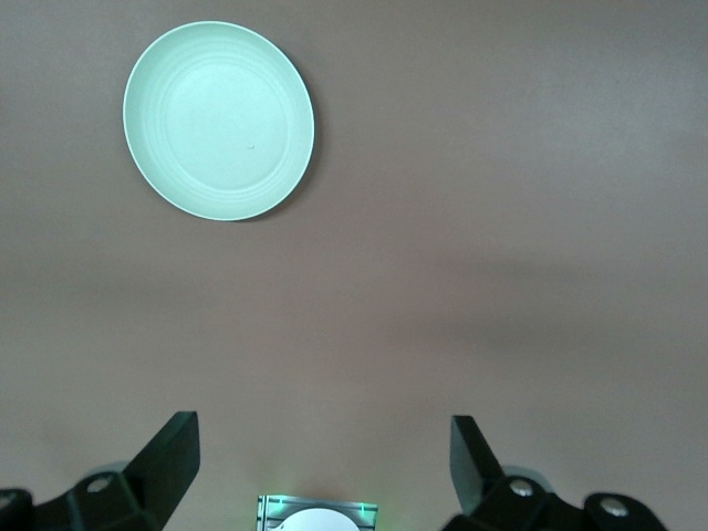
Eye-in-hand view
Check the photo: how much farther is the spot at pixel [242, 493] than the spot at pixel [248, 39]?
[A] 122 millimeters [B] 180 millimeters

B

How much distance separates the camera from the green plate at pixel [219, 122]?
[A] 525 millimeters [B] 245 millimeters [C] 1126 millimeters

A

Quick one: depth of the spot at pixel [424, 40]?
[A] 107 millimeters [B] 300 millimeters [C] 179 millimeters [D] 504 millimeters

D

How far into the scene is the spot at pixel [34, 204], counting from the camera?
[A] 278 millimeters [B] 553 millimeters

B

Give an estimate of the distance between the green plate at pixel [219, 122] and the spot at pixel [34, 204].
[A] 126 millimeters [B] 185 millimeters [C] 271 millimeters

C

